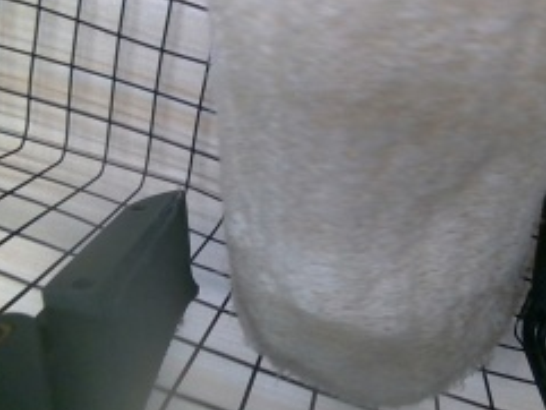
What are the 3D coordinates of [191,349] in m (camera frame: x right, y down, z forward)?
(-0.027, 0.049, 0.172)

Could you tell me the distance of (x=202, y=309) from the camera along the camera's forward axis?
0.17 meters

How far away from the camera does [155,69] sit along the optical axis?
142mm

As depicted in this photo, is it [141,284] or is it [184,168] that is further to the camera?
[184,168]

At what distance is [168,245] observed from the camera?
89 millimetres

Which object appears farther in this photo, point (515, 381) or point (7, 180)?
point (7, 180)

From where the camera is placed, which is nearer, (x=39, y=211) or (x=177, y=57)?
(x=177, y=57)

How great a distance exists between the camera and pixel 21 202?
6.71 inches

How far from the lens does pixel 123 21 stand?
5.53 inches

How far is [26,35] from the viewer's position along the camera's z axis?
0.15 meters

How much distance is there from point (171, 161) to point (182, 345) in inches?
2.55

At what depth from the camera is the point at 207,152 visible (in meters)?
0.15

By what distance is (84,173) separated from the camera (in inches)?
6.29

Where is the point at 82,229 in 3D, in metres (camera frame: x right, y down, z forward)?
(-0.062, 0.008, 0.167)

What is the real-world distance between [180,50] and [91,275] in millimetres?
85

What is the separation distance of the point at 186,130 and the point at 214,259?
41 millimetres
